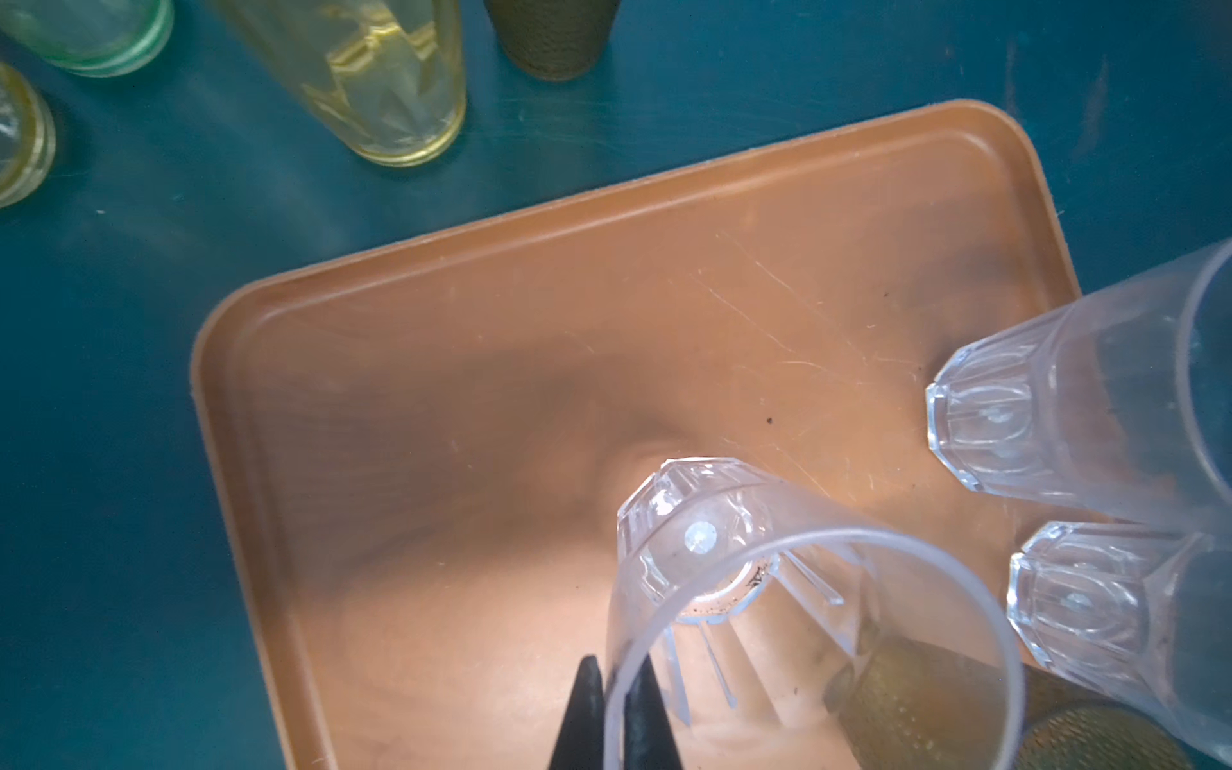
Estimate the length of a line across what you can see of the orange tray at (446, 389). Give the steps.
Real span ≈ 30.7 cm
Edge pixels: (236, 566), (924, 384)
Span in pixels = √((924 − 236)² + (566 − 384)²) = 712 px
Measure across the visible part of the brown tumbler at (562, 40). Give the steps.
Real span ≈ 4.6 cm
Edge pixels: (500, 40), (607, 40)
Span in pixels = 607 − 500 = 107 px
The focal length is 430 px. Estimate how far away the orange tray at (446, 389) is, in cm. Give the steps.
Distance = focal length × real span ÷ span in pixels = 430 × 30.7 ÷ 712 = 18.5 cm
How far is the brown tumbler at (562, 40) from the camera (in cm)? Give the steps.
Distance = focal length × real span ÷ span in pixels = 430 × 4.6 ÷ 107 = 18.5 cm
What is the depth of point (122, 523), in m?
0.173
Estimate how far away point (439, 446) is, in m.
0.183
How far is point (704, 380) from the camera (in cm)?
19.4
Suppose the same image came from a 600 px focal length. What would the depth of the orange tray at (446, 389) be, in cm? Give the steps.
Distance = focal length × real span ÷ span in pixels = 600 × 30.7 ÷ 712 = 25.9 cm
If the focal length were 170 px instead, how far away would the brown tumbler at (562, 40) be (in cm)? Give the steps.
Distance = focal length × real span ÷ span in pixels = 170 × 4.6 ÷ 107 = 7.3 cm
